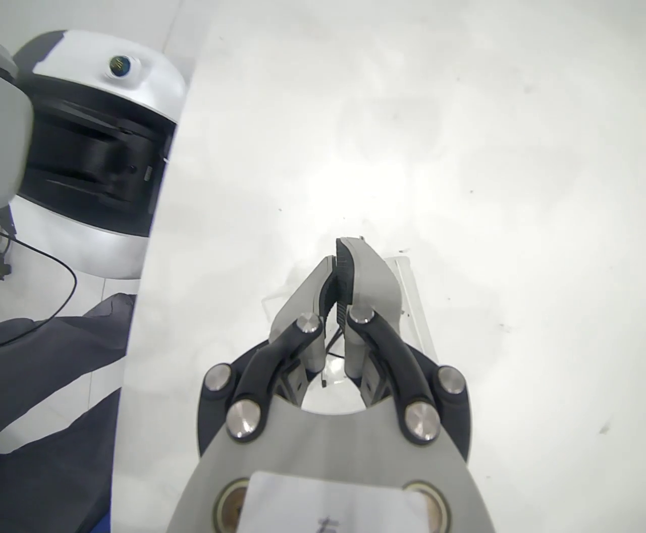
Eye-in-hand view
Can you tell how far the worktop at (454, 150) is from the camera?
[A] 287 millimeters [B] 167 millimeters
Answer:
B
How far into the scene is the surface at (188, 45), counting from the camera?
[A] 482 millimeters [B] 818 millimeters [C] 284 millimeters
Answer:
B
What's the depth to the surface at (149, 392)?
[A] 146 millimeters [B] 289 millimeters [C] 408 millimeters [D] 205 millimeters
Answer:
D
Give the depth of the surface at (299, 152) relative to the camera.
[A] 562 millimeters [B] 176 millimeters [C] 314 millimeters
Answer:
B
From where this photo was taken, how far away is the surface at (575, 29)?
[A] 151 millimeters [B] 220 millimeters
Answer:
A
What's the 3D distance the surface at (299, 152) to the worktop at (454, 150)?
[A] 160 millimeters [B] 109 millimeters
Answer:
B
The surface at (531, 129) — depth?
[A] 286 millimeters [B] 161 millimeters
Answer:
B
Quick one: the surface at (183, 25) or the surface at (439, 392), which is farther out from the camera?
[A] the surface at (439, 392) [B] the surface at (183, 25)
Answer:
B
